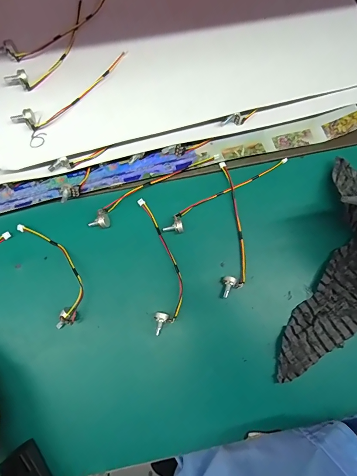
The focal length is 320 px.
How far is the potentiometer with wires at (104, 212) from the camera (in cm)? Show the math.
Endpoints: (100, 227), (211, 157)
Physical size ~ 16.0 cm
Apparent size = sqrt((211 - 100)**2 + (227 - 157)**2) = 131 px
Distance = focal length * physical size / apparent size = 320 * 16.0 / 131 = 39.1 cm
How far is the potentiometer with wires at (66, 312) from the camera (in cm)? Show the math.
Endpoints: (20, 224), (62, 327)
Physical size ~ 12.9 cm
Apparent size = sqrt((62 - 20)**2 + (327 - 224)**2) = 111 px
Distance = focal length * physical size / apparent size = 320 * 12.9 / 111 = 37.2 cm
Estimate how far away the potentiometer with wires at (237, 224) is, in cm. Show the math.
Endpoints: (225, 162), (240, 288)
Physical size ~ 15.2 cm
Apparent size = sqrt((240 - 225)**2 + (288 - 162)**2) = 127 px
Distance = focal length * physical size / apparent size = 320 * 15.2 / 127 = 38.3 cm
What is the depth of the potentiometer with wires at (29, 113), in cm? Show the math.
Endpoints: (11, 121), (125, 55)
Physical size ~ 15.6 cm
Apparent size = sqrt((125 - 11)**2 + (121 - 55)**2) = 132 px
Distance = focal length * physical size / apparent size = 320 * 15.6 / 132 = 37.8 cm
